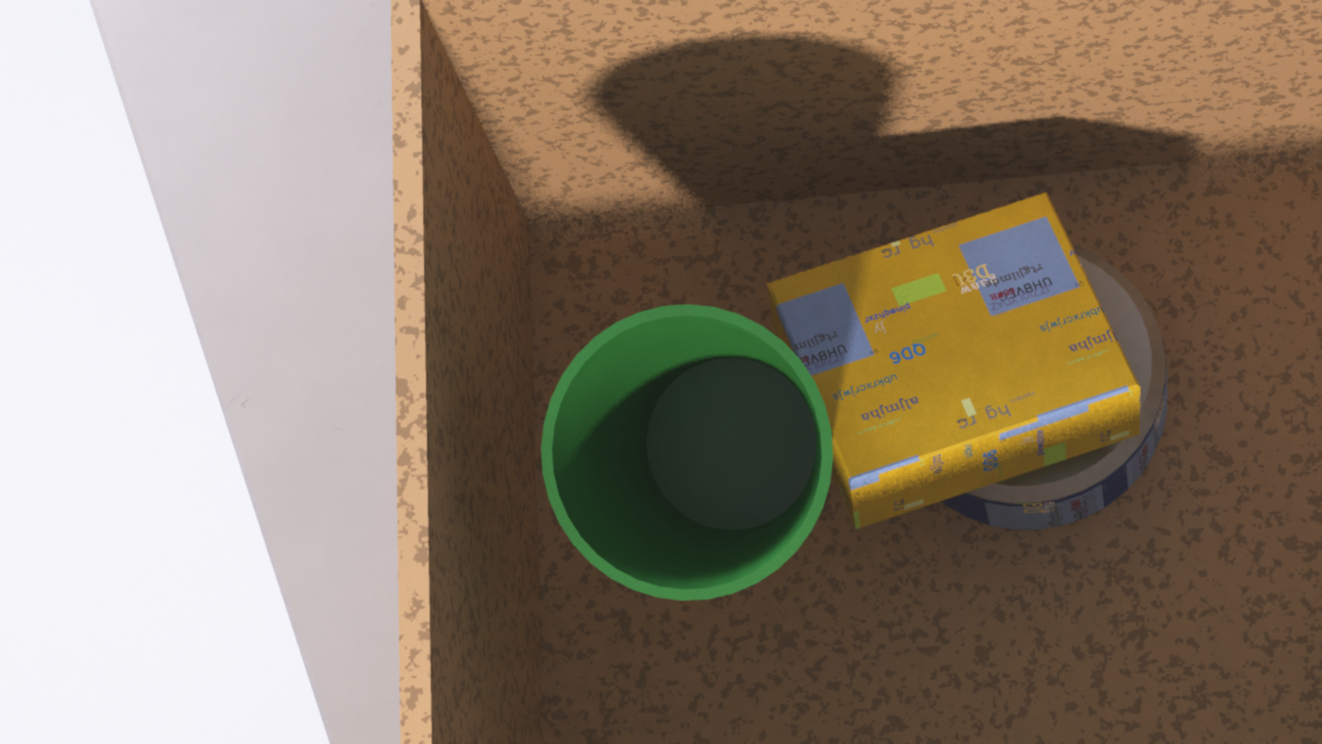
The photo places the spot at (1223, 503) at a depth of 43 inches.
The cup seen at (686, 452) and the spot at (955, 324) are 3 inches apart.
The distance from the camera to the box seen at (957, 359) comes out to 41 inches.
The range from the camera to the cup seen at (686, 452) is 41 inches.
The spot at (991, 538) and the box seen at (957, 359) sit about 3 inches from each other.
